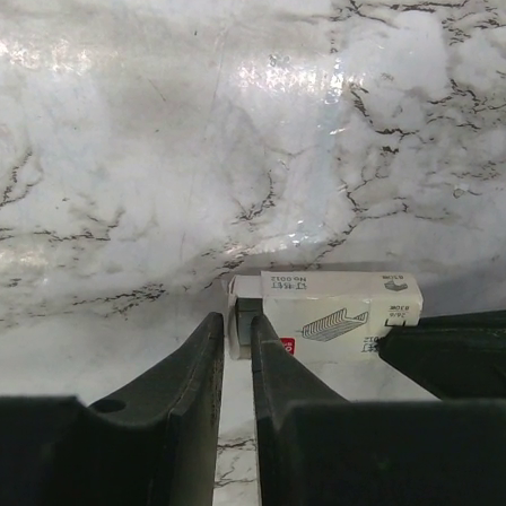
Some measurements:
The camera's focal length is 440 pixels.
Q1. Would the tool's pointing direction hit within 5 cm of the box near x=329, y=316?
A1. Yes

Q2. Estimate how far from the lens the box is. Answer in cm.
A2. 15.3

